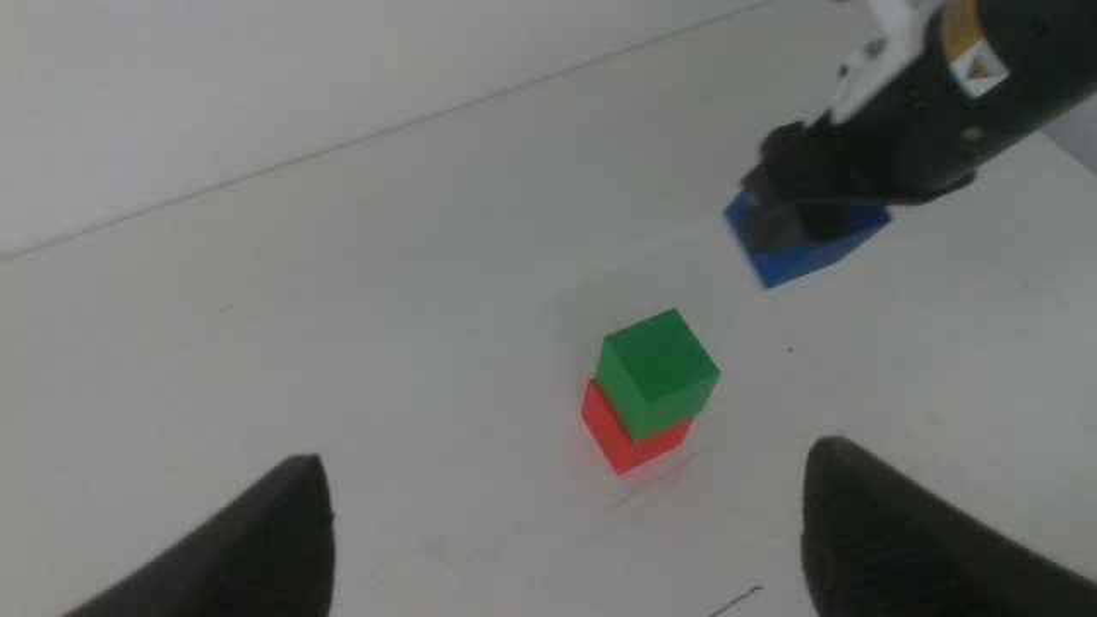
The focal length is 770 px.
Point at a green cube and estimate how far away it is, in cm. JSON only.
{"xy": [657, 376], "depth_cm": 43.2}
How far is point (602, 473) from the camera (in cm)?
51.4
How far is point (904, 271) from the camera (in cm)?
61.4
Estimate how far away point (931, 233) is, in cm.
63.7
